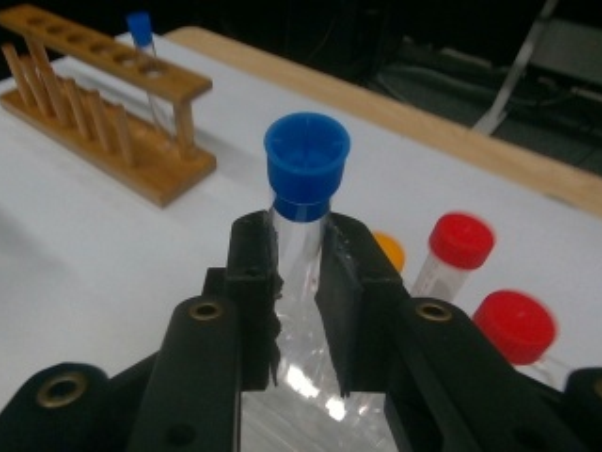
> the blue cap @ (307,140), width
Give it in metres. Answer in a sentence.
I'd say 0.011 meters.
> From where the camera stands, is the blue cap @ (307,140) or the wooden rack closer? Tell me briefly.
Should be the blue cap.
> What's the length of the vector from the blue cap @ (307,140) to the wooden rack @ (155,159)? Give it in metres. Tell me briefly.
Around 0.303 meters, point to point.
